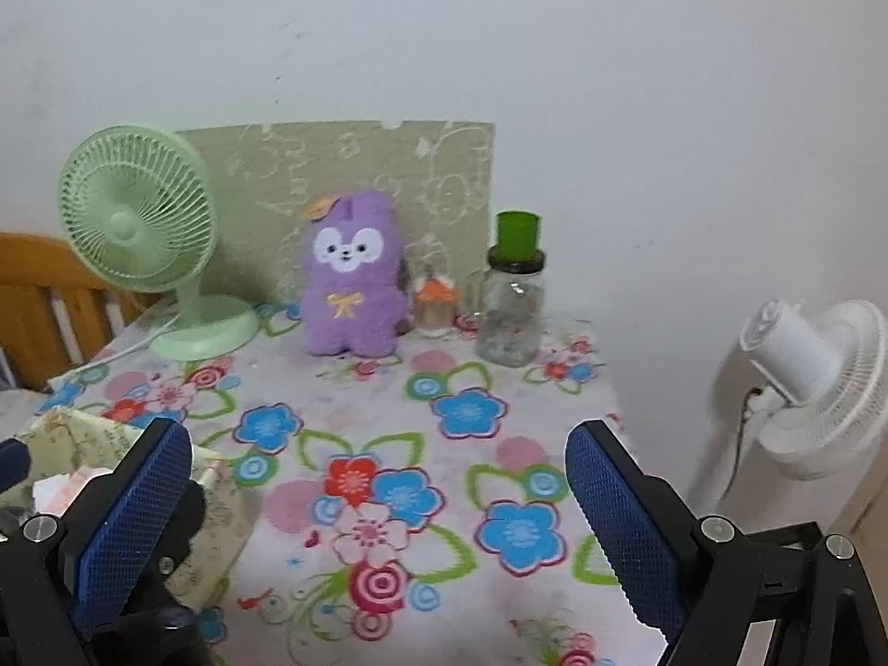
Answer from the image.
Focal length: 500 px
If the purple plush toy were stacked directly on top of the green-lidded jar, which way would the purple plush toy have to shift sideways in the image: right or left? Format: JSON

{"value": "right"}

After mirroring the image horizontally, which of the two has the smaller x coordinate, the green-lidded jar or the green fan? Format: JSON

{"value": "the green-lidded jar"}

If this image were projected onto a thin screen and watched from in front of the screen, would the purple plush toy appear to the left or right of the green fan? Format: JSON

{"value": "right"}

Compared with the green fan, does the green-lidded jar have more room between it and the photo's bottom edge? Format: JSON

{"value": "no"}

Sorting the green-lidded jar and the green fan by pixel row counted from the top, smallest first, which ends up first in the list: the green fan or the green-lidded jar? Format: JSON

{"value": "the green fan"}

